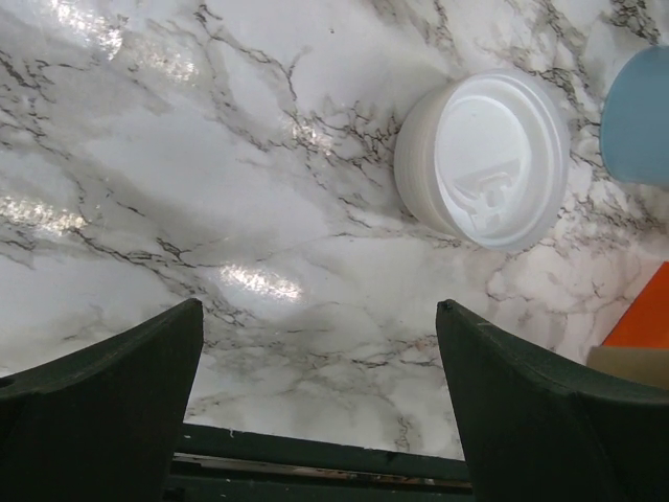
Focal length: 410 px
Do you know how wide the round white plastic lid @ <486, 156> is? Roughly 97 mm
